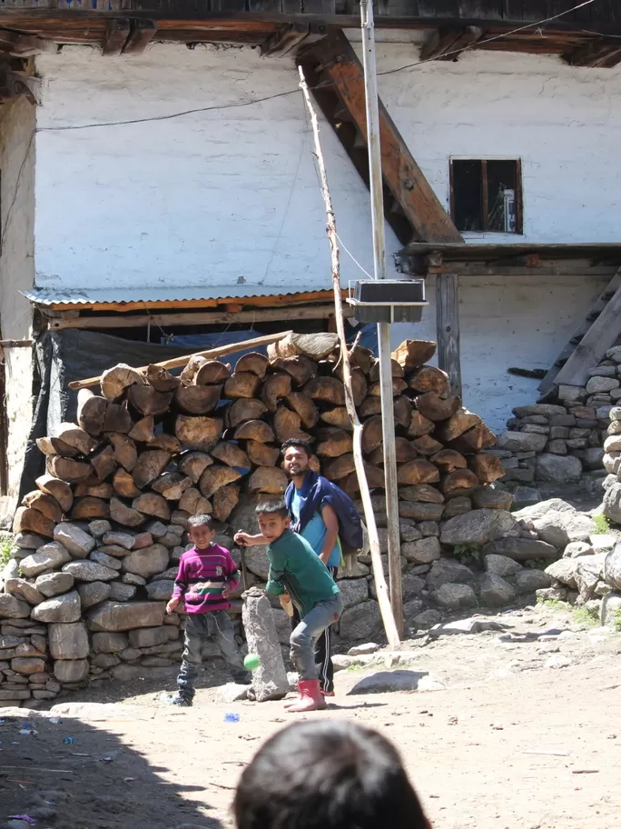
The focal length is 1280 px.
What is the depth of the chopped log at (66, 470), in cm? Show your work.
Endpoints: (46, 460), (91, 474)
True size ≈ 39.3 cm
Size in pixels = √((91 − 46)² + (474 − 460)²) = 47 px
Depth = focal length × true size ÷ size in pixels = 1280 × 39.3 ÷ 47 = 1070.3 cm
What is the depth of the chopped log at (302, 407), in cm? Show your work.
Endpoints: (290, 392), (316, 424)
True size ≈ 34.0 cm
Size in pixels = √((316 − 290)² + (424 − 392)²) = 41 px
Depth = focal length × true size ÷ size in pixels = 1280 × 34.0 ÷ 41 = 1061.5 cm
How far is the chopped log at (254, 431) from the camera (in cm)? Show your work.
Endpoints: (235, 430), (275, 435)
True size ≈ 32.8 cm
Size in pixels = √((275 − 235)² + (435 − 430)²) = 40 px
Depth = focal length × true size ÷ size in pixels = 1280 × 32.8 ÷ 40 = 1049.6 cm
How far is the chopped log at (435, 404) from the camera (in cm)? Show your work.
Endpoints: (414, 399), (458, 408)
True size ≈ 37.5 cm
Size in pixels = √((458 − 414)² + (408 − 399)²) = 45 px
Depth = focal length × true size ÷ size in pixels = 1280 × 37.5 ÷ 45 = 1066.7 cm
